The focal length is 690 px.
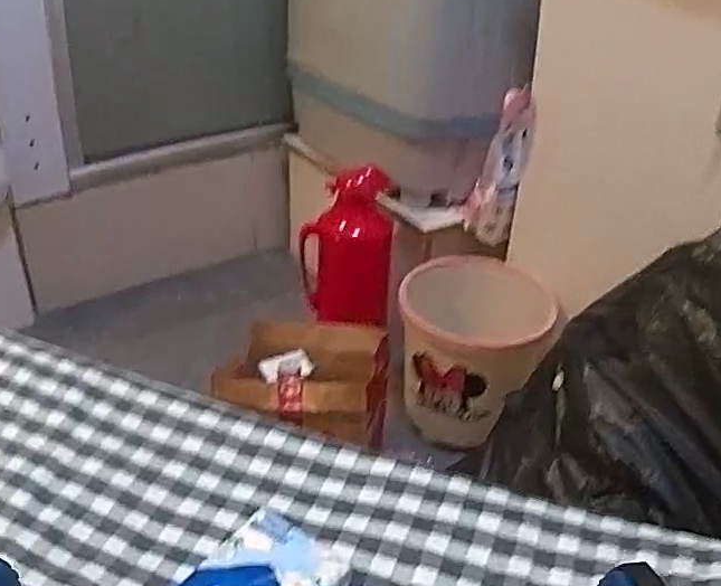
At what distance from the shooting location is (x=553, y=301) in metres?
1.026

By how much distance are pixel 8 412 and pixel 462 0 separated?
2.776ft

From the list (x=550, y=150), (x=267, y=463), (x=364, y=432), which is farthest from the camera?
(x=550, y=150)

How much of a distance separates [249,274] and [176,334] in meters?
0.249

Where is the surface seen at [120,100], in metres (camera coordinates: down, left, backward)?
(-0.382, 0.457, -1.248)

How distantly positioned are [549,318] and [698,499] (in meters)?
0.397

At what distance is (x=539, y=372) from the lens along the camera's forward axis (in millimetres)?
850

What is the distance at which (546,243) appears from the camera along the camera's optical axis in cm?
102.5

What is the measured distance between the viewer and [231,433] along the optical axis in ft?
1.204

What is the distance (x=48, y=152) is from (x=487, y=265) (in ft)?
2.711

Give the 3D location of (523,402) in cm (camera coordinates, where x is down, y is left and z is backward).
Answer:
(13.4, -20.7, -84.9)

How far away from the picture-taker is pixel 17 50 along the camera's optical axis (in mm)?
1069

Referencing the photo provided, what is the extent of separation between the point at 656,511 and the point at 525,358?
30.9 cm

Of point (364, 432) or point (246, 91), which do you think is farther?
point (246, 91)

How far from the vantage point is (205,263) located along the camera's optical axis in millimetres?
1506

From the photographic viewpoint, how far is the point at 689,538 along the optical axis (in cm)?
30.4

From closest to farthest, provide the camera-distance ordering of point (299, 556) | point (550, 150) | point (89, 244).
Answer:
point (299, 556) → point (550, 150) → point (89, 244)

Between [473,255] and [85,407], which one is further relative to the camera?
[473,255]

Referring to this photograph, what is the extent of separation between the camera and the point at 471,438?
103.0cm

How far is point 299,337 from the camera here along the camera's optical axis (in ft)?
2.948

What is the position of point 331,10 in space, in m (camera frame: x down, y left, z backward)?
(-0.497, 0.044, -1.144)

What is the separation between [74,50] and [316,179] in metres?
0.536
